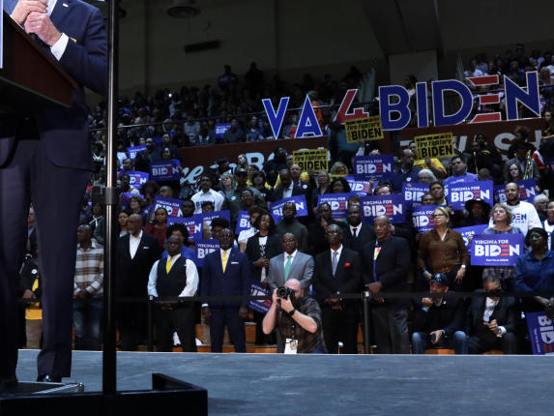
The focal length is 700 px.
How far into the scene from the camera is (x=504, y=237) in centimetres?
630

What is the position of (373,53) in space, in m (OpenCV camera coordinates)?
(2.62, -4.21, 19.45)

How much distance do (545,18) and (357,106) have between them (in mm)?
7548

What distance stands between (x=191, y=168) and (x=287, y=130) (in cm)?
197

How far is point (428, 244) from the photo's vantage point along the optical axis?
6.77 m

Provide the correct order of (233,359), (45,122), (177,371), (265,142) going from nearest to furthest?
(45,122), (177,371), (233,359), (265,142)

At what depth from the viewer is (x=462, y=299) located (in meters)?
6.15

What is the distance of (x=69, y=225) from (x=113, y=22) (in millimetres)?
977

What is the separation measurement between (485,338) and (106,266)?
16.8ft

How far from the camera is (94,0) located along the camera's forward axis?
20.0 meters

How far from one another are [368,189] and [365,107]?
6.63 metres

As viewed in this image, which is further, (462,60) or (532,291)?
(462,60)

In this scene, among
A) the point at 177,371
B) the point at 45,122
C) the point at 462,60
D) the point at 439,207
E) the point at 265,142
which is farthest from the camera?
the point at 462,60

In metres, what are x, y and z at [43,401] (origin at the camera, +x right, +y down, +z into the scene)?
(-0.43, 0.35, 1.26)

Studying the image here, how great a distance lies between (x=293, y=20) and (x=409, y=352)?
15479mm

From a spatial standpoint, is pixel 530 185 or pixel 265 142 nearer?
pixel 530 185

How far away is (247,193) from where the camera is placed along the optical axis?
342 inches

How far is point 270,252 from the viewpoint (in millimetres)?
6966

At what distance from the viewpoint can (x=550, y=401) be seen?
94.6 inches

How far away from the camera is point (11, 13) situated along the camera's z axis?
7.08 feet

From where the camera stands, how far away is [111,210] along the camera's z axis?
4.47 feet

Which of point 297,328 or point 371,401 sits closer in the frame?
point 371,401

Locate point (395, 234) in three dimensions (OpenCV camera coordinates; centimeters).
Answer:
(120, 27, 733)
